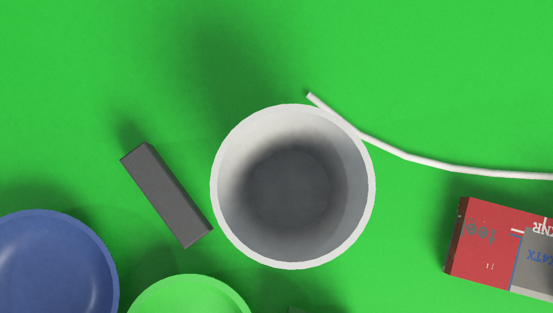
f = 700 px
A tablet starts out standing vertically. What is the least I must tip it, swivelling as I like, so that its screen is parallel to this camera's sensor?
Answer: ~86 degrees
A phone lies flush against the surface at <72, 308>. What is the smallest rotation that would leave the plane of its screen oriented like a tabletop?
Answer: ~0 degrees
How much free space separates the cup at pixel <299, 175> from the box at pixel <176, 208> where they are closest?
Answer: ~19 mm
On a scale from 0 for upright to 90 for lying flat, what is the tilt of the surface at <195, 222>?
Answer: ~90 degrees
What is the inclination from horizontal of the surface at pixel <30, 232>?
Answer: ~39 degrees
